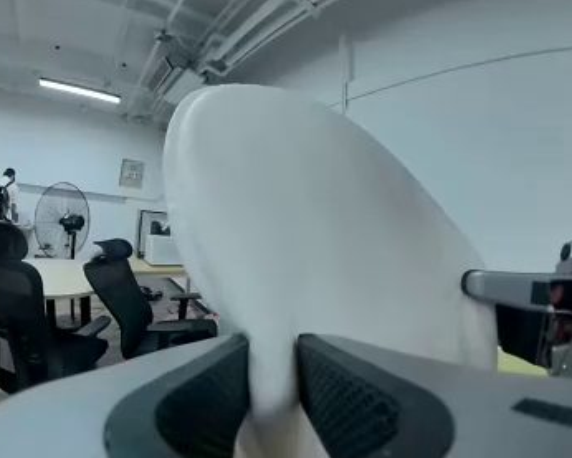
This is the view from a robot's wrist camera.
[request] Need depth of point (149, 215) from the camera. Use m.
[reply] about 2.40 meters
[request] How far off is point (185, 86) from whoever took this picture, in m?
[reply] about 2.86 meters
[request] Checking: how far is point (215, 71) from point (323, 100), in m?
[reply] about 1.41 meters
[request] For the log: distance between point (90, 300) and point (185, 86), in m?
[reply] about 2.78 meters
[request] Give me the range from the camera to point (448, 91). Use m.
[reply] about 1.16 meters
[request] Next: point (215, 71) or point (179, 338), which is closer to the camera?
[reply] point (179, 338)
[request] Report the point-to-point distance between point (448, 91) and point (179, 338). Use m.
[reply] about 2.20 meters
